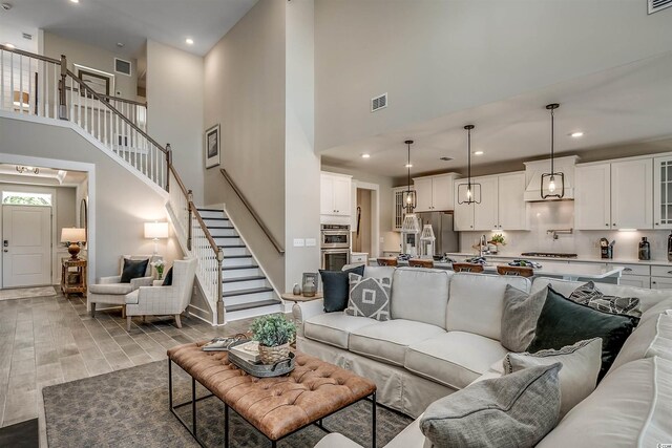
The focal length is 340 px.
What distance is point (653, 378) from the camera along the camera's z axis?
2.59ft

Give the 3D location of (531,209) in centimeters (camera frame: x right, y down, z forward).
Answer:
(377, -28, 657)

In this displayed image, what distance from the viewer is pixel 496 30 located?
374 cm

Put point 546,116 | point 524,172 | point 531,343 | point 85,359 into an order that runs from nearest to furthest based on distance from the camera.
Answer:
point 531,343, point 85,359, point 546,116, point 524,172

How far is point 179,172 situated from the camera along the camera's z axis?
8.04 meters

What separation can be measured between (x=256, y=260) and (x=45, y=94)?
16.0ft

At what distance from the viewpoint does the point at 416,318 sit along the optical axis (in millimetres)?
3045

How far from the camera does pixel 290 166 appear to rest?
227 inches

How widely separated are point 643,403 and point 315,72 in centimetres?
631

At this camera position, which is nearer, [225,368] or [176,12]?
[225,368]

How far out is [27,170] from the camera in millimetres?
7715

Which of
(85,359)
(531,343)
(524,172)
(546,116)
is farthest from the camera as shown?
(524,172)

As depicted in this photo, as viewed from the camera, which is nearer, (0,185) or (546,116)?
(546,116)

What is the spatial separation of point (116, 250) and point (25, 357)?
301cm

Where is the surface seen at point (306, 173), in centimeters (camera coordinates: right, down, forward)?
(-52, -88, 599)

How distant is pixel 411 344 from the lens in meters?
2.48

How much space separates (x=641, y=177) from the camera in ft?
17.1

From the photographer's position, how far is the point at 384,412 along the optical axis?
2490 mm

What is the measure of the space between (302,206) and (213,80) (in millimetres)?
4305

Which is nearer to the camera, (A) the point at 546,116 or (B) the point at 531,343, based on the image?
(B) the point at 531,343

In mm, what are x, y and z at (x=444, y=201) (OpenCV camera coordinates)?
(2404, -488, 7551)

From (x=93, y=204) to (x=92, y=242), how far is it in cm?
70

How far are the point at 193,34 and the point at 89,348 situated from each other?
658 cm
